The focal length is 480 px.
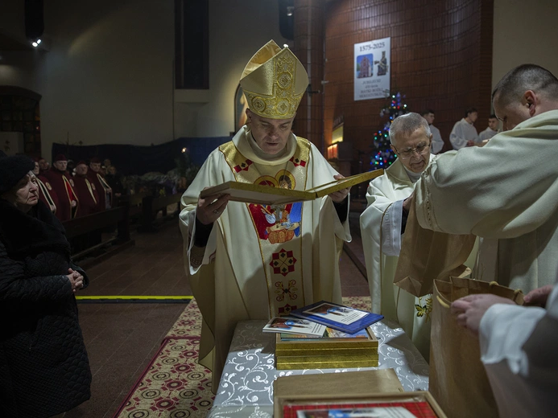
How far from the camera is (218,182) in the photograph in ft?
7.01

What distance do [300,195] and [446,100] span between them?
34.9 ft

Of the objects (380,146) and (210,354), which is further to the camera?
(380,146)

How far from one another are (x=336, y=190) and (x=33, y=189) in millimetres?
1474

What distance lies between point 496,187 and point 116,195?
34.0 ft

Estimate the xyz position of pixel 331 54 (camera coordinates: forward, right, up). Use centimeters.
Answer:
(1338, 145, 428)

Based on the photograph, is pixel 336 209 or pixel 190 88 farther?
pixel 190 88

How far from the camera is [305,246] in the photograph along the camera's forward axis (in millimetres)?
2123

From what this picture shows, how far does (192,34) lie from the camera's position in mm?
14345

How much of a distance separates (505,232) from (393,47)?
1175cm

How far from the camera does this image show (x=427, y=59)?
11.5 metres

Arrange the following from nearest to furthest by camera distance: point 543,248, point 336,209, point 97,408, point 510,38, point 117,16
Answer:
1. point 543,248
2. point 336,209
3. point 97,408
4. point 510,38
5. point 117,16

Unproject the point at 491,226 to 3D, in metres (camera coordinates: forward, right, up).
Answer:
(1.31, 0.57, -0.05)

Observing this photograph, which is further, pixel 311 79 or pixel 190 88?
pixel 190 88

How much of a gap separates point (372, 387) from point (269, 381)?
13.2 inches

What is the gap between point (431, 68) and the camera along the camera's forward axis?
11.5 metres

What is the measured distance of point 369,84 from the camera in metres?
12.7

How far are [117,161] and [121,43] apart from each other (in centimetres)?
355

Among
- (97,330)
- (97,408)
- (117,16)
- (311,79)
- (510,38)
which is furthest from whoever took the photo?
(117,16)

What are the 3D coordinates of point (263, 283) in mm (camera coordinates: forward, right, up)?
(2078, -66, -320)

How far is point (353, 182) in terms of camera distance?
1669 millimetres

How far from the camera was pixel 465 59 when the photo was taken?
10.3m

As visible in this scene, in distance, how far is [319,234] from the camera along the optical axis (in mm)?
2109
